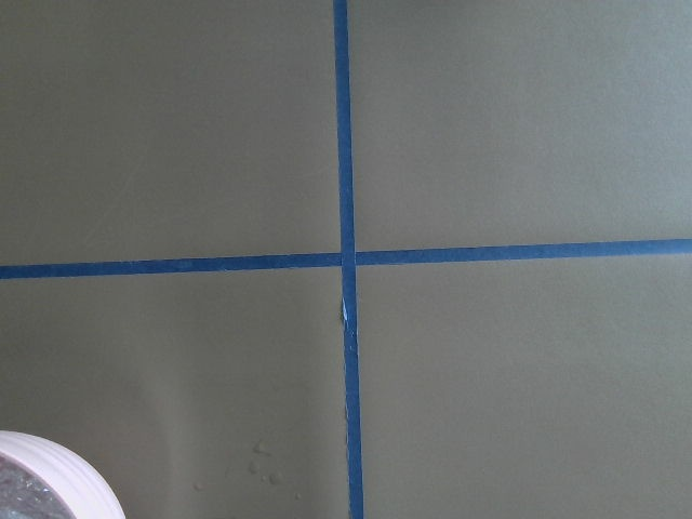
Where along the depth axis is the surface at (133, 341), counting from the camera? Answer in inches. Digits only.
14.6
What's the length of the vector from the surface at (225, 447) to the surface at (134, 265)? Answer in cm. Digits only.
14.9
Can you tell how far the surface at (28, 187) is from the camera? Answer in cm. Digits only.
37.9
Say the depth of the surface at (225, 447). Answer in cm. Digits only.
36.3
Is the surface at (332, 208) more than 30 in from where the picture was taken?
no
